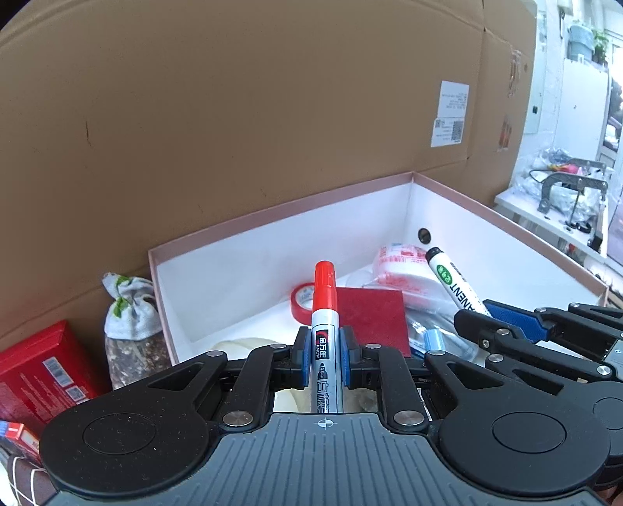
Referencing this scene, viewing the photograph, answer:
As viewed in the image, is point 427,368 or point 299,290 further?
point 299,290

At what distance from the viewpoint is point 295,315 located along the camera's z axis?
29.6 centimetres

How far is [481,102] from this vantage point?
0.348 meters

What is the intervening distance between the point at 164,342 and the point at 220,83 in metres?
0.197

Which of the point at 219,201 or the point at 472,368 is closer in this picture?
the point at 472,368

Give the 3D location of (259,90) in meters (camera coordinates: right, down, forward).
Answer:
(-0.048, -0.130, 0.186)

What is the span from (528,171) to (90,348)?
3.180 ft

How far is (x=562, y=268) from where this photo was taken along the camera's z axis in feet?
0.674

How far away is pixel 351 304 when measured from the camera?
236 millimetres

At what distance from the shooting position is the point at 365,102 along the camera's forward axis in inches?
9.63

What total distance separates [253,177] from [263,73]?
0.086 m

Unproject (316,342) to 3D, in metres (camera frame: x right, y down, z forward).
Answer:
(-0.003, 0.038, 0.139)

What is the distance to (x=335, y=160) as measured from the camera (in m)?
0.266

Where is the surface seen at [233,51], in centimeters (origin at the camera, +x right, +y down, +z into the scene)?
(-6.3, -14.9, 15.7)

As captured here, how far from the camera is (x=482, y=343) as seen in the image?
14.8 cm

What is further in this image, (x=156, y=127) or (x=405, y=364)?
(x=156, y=127)

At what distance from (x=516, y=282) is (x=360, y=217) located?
0.613 ft

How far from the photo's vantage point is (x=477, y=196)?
506mm

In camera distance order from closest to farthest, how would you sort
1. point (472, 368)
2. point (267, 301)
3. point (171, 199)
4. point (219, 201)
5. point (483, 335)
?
point (472, 368) → point (483, 335) → point (171, 199) → point (219, 201) → point (267, 301)

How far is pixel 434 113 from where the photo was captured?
0.305 metres

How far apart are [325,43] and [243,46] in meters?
0.070

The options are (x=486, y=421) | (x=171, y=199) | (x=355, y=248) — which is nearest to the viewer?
(x=486, y=421)

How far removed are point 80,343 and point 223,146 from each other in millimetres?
219
